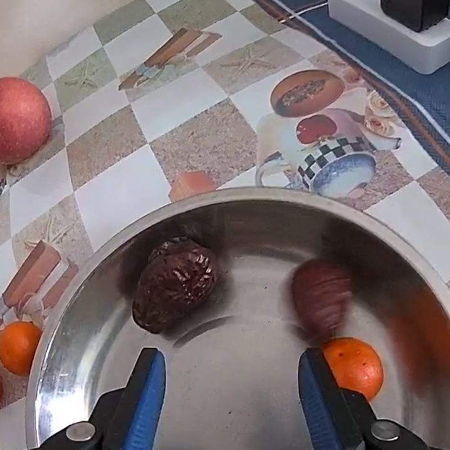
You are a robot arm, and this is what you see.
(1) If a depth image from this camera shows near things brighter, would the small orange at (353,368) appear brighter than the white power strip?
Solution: Yes.
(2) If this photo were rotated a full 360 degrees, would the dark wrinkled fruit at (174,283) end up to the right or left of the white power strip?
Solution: Left.
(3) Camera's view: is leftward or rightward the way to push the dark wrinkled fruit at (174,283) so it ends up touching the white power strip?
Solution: Rightward.
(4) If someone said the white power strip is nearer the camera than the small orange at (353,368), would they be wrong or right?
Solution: Wrong.
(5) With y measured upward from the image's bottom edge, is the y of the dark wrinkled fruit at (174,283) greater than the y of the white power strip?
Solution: No.
